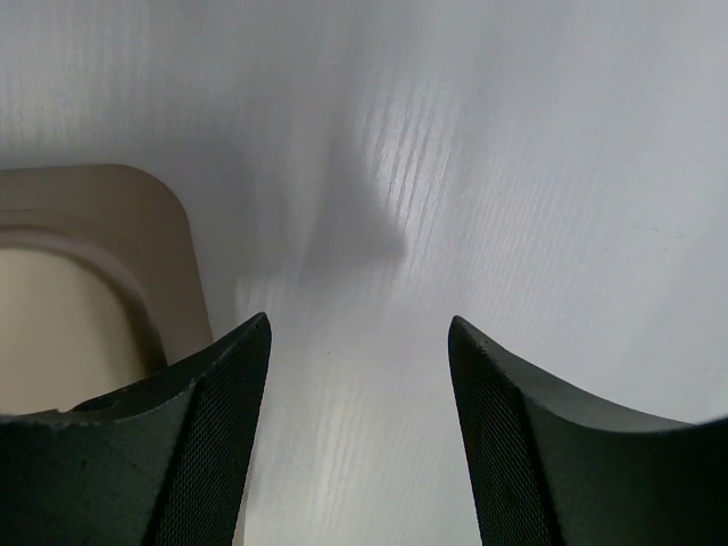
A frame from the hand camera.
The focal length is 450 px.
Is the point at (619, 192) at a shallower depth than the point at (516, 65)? No
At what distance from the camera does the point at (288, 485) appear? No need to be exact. 22 centimetres
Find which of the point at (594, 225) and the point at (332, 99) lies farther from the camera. The point at (594, 225)
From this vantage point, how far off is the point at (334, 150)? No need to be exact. 15 centimetres
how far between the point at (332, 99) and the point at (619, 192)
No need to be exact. 12 centimetres
